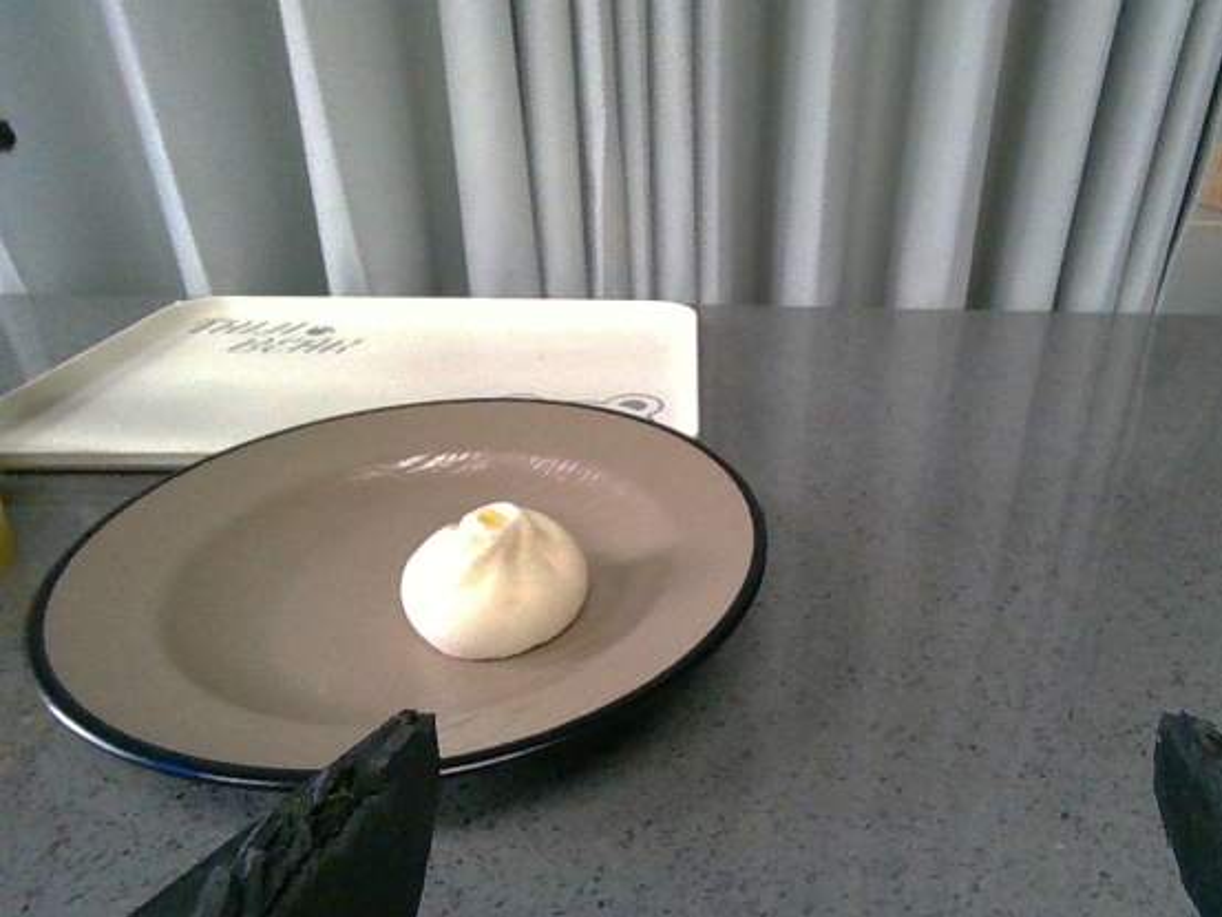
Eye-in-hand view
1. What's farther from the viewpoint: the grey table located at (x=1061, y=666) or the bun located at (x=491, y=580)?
The grey table is deeper.
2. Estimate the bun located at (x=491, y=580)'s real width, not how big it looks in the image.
Around 58 mm, I'd say.
